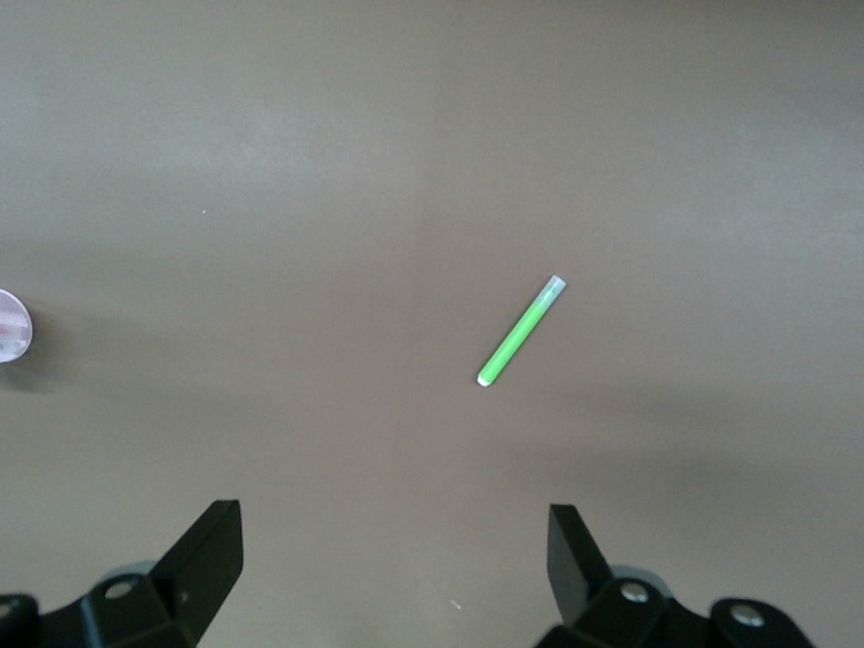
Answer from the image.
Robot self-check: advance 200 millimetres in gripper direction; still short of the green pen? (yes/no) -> Yes
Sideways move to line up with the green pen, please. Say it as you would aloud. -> One hundred two millimetres right
